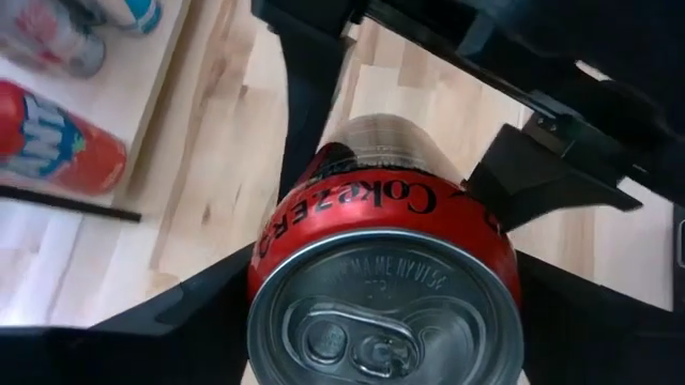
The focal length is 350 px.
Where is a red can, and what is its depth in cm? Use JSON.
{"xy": [58, 151], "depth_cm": 26.3}
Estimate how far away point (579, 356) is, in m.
0.07
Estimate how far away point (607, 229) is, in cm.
32.6
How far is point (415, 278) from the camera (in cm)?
6.9
